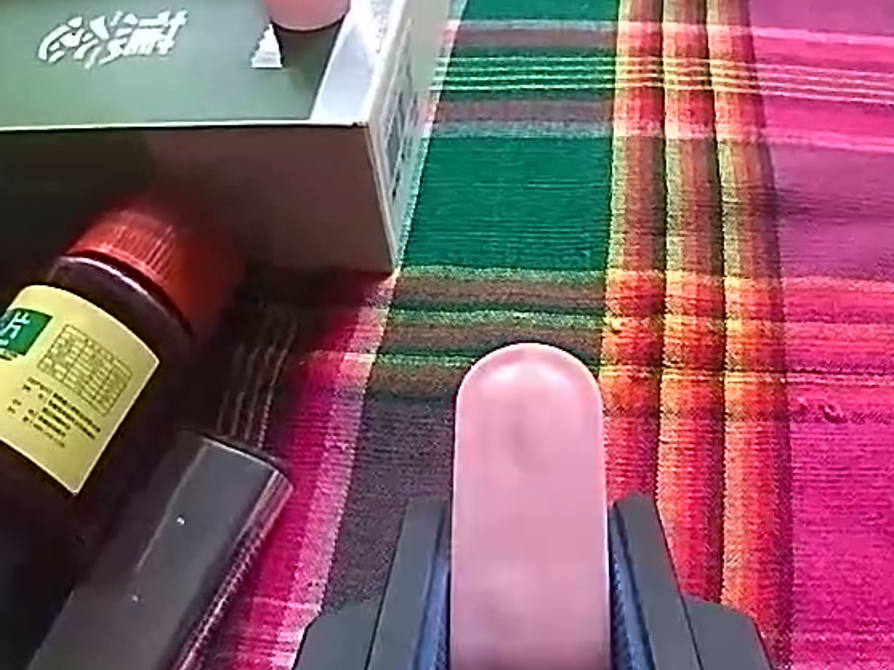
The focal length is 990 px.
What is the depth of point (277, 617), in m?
0.135
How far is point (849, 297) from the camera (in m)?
0.167
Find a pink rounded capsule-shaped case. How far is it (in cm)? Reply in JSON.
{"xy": [526, 552], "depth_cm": 10.7}
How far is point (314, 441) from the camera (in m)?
0.153
